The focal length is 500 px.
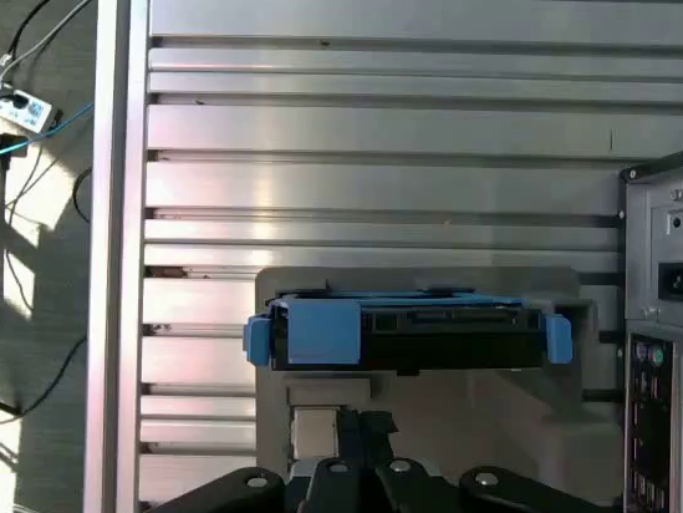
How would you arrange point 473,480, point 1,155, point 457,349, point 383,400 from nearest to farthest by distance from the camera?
point 473,480
point 457,349
point 383,400
point 1,155

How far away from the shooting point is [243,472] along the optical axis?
111 mm

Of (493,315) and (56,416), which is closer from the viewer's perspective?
(493,315)

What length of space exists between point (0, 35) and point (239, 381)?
1.283 meters

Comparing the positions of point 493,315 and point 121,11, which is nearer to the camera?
point 493,315

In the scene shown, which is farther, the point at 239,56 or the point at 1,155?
the point at 1,155

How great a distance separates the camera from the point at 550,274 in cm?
33.6

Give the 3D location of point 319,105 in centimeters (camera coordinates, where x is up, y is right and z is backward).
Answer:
(10.6, -1.6, -34.2)

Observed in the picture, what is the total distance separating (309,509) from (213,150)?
28.5 centimetres

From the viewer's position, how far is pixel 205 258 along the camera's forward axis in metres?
0.337

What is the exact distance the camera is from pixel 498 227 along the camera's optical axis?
34.2 cm

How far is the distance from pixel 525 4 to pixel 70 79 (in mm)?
1165

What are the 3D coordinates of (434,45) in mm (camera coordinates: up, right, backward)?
(149, 66, -345)

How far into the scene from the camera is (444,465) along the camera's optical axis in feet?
1.078

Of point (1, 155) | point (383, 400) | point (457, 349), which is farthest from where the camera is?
point (1, 155)

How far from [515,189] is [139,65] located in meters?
0.275

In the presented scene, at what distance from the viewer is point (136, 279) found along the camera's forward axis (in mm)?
335

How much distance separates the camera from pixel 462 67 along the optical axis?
34.3 cm

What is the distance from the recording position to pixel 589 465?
0.640 feet

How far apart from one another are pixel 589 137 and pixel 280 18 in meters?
0.231

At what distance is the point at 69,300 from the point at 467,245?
1104mm

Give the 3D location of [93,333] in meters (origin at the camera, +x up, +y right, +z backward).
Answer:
(-0.052, -0.169, -0.332)

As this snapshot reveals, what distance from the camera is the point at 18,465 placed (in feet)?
3.776
